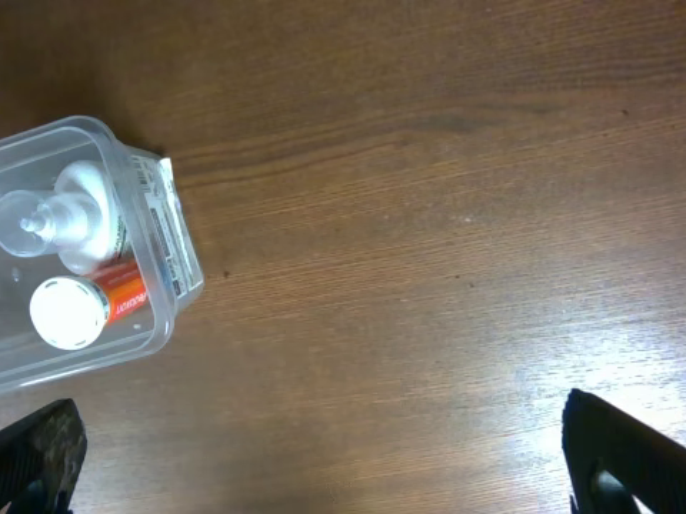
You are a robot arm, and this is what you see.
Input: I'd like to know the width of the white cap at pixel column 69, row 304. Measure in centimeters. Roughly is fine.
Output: 3 centimeters.
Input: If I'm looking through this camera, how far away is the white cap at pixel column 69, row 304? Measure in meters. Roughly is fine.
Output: 0.21 meters.
